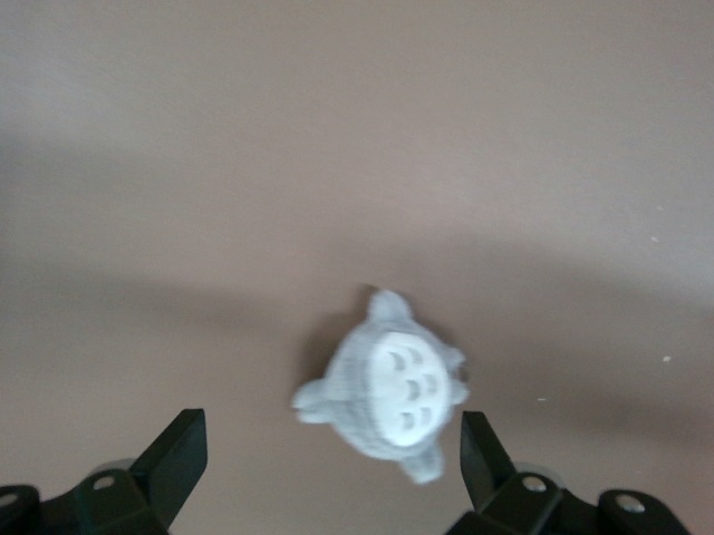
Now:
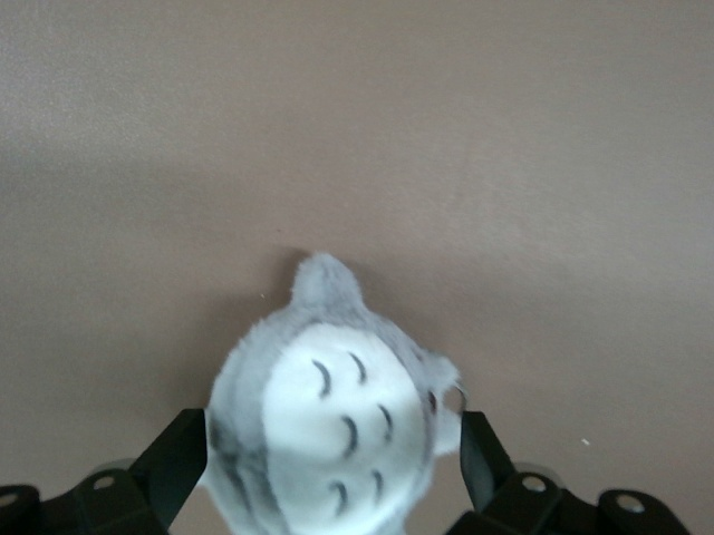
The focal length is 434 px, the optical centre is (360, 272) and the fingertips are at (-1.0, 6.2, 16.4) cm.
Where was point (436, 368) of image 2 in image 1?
[449, 354]
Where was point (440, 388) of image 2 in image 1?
[451, 366]
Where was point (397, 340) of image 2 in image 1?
[432, 339]
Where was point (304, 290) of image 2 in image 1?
[378, 312]
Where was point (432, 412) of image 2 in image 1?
[452, 378]
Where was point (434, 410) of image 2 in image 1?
[449, 377]
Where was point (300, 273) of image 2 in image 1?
[374, 301]
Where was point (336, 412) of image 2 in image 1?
[406, 378]
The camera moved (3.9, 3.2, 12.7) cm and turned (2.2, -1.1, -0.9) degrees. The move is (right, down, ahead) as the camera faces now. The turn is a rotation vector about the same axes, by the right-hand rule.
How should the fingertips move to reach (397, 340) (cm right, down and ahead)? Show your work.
Same point in image 1: (432, 339)
Lens distortion: small
Without the rotation = (432, 339) rotated by (-2.2, 1.1, 0.9) degrees = (440, 358)
Disparity in x = 440 - 397 = 43 px
Pixels from centre = 440 - 360 = 80 px
Depth = (focal length * move right - pixels from centre * move ahead) / disparity = (434 * 3.9 - 80 * 12.7) / 43 = (1692.6 - 1016) / 43 = 676.6 / 43 = 15.7 cm
Right of the camera = (x - centre x) * depth / focal length = (397 - 360) * 15.7 / 434 = 1.3 cm
Down from the camera = (y - centre y) * depth / focal length = (340 - 272) * 15.7 / 434 = 2.5 cm
From the fingertips = (right, down, depth) - fingertips = (1.3, 2.5, 15.7) - (-1.0, 6.2, 16.4) = (2.3, -3.7, -0.7) cm
If I closed now, would that point be between the fingertips? no
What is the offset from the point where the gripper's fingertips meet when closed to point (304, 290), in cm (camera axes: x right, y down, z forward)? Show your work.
Same point in image 1: (378, 312)
Lens distortion: small
Without the rotation = (378, 312) rotated by (-2.2, 1.1, 0.9) degrees = (386, 329)
Disparity in x = 386 - 304 = 82 px
Pixels from centre = 386 - 360 = 26 px
Depth = (focal length * move right - pixels from centre * move ahead) / disparity = (434 * 3.9 - 26 * 12.7) / 82 = (1692.6 - 330.2) / 82 = 1362.4 / 82 = 16.6 cm
Right of the camera = (x - centre x) * depth / focal length = (304 - 360) * 16.6 / 434 = -2.1 cm
Down from the camera = (y - centre y) * depth / focal length = (290 - 272) * 16.6 / 434 = 0.7 cm
From the fingertips = (right, down, depth) - fingertips = (-2.1, 0.7, 16.6) - (-1.0, 6.2, 16.4) = (-1.1, -5.5, 0.2) cm
If I closed now, would that point be between the fingertips? no
